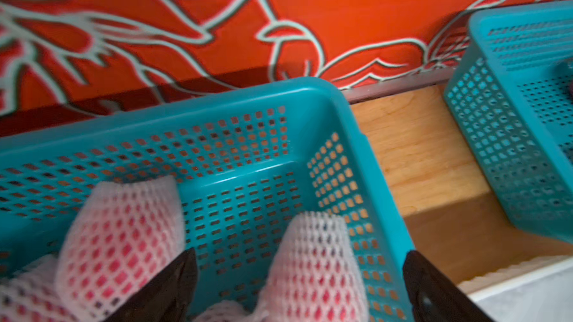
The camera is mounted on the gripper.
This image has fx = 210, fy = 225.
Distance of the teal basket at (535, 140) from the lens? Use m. It's about 0.196 m away.
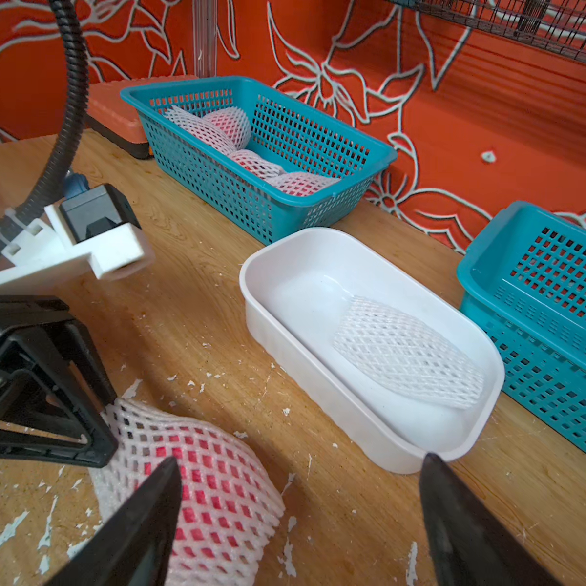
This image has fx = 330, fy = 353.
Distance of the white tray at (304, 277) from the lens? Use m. It's about 0.416 m away.
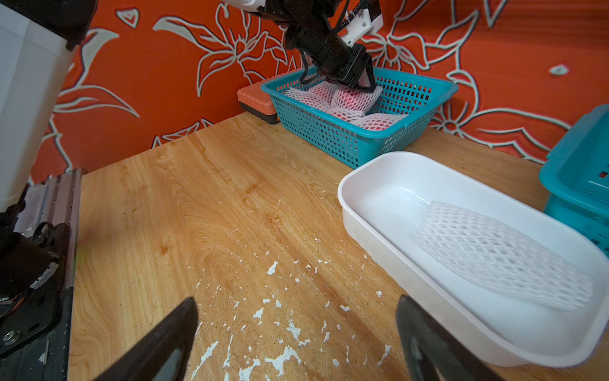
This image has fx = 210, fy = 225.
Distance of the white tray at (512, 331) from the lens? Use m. It's about 0.219 m away.
